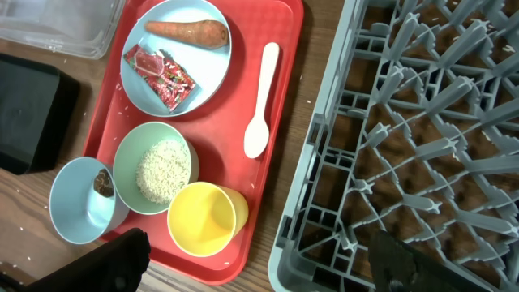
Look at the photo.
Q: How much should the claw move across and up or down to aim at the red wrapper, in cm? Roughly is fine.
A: Roughly 15 centimeters to the left and 1 centimeter up.
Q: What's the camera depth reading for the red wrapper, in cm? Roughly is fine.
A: I'd say 40 centimeters.
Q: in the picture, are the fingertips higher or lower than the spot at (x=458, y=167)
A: The fingertips are lower in the picture.
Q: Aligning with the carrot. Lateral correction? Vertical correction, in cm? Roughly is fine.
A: About 7 centimeters to the left and 6 centimeters up.
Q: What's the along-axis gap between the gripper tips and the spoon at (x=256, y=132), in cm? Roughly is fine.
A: 25 centimeters forward.
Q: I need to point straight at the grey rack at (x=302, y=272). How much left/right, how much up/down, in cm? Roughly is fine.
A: Needs 5 centimeters to the right and 16 centimeters down to point at the grey rack.
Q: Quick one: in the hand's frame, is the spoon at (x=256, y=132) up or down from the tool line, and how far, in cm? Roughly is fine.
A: The gripper's vertical error to the spoon at (x=256, y=132), expressed in its own frame, is 6 centimeters down.
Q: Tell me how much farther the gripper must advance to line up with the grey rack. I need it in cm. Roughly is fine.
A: That'd be 12 centimeters.
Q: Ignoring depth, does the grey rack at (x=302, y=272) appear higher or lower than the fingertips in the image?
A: In the image, the grey rack at (x=302, y=272) appears lower than the fingertips.
